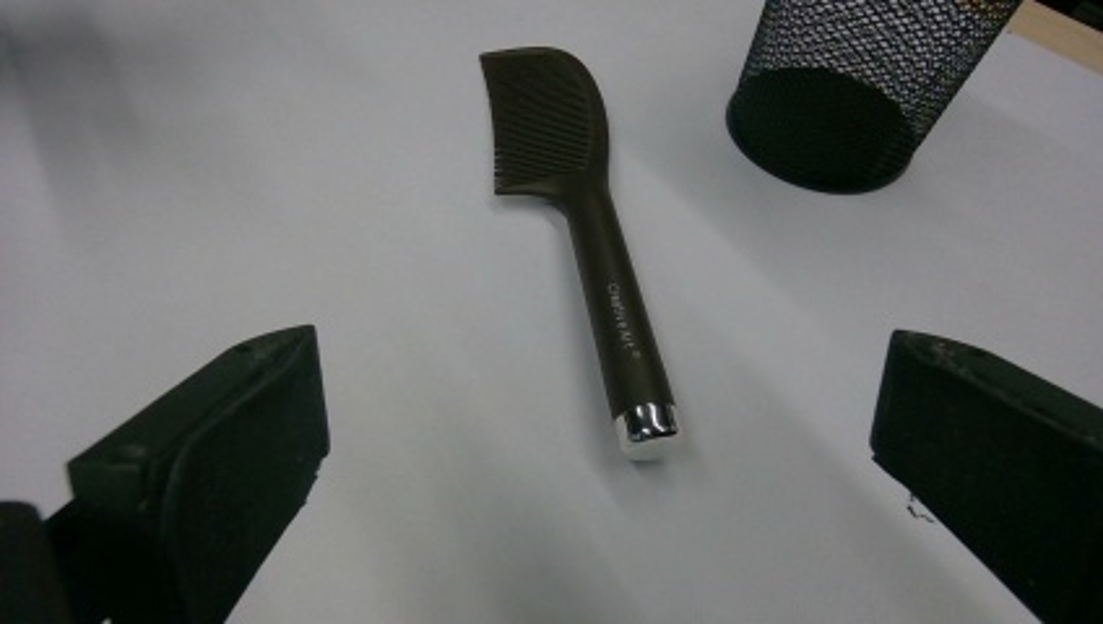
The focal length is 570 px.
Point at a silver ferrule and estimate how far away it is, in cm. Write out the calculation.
Location: (646, 422)
Endpoints: (617, 431), (677, 431)
Size in the image = 677 − 617 = 60 px
Actual size ≈ 1.6 cm
Distance from the camera = focal length × actual size ÷ size in the image = 570 × 1.6 ÷ 60 = 15.2 cm
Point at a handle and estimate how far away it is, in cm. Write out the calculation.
Location: (638, 386)
Endpoints: (593, 330), (646, 317)
Size in the image = √((646 − 593)² + (330 − 317)²) = 55 px
Actual size ≈ 1.7 cm
Distance from the camera = focal length × actual size ÷ size in the image = 570 × 1.7 ÷ 55 = 17.6 cm
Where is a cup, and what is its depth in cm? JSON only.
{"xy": [859, 66], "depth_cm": 19.6}
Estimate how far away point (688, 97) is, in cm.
27.3
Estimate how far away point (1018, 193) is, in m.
0.24
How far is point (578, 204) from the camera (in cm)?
21.2
